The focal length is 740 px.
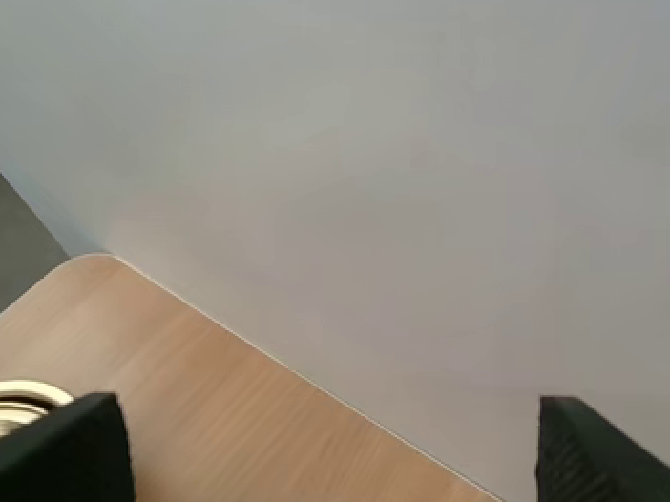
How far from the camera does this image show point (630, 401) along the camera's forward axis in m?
0.28

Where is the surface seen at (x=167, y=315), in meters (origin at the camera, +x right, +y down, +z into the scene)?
(-0.140, 0.054, 0.644)

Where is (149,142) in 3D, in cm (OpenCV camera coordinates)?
(-10.3, -6.1, 42.5)

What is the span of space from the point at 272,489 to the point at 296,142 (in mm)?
298

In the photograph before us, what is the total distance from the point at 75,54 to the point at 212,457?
0.971 feet

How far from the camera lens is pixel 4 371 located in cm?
64.2

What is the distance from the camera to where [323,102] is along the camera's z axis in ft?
0.92

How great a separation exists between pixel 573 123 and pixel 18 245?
1.83m

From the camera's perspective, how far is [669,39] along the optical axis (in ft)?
0.54

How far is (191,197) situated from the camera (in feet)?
1.46

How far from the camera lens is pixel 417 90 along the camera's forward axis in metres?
0.24

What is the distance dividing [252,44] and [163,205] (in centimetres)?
22.8

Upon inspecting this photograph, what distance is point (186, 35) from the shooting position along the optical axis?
1.022 feet

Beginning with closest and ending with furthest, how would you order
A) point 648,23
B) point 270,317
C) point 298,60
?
point 648,23 → point 298,60 → point 270,317

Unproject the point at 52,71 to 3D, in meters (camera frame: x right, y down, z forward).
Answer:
(-0.164, -0.105, 0.447)

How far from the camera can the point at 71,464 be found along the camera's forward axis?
10.0 cm

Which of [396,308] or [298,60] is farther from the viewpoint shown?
[396,308]

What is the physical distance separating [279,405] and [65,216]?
0.987 ft

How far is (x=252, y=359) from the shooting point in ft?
1.96

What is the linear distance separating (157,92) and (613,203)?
240mm

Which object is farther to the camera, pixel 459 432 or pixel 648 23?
pixel 459 432

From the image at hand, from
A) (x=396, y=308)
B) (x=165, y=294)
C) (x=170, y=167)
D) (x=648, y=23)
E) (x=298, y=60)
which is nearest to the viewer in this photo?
(x=648, y=23)
